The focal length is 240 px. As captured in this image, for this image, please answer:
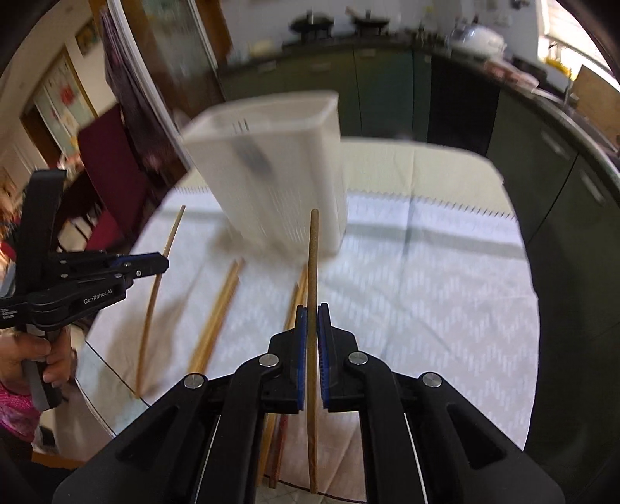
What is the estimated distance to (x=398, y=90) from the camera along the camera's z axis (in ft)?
4.134

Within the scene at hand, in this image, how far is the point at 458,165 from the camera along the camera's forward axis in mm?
317

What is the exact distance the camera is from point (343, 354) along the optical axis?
0.086m

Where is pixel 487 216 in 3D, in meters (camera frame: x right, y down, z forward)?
(0.242, -0.054, 0.252)

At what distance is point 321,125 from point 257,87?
62.07 inches

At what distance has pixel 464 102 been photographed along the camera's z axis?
737 mm

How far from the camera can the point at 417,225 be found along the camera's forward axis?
266 mm

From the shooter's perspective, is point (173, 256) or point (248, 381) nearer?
point (248, 381)

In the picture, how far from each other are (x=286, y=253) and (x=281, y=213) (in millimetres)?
65

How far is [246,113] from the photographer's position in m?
0.200

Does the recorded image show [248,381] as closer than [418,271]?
Yes

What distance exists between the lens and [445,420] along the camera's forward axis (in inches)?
1.86

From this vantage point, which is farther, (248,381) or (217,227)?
(217,227)

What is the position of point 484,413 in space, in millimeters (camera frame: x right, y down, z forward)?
(161, 143, 136)

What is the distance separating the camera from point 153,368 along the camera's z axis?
22.3 cm

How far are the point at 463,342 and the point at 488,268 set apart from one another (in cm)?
9.5

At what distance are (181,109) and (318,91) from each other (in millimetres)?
898

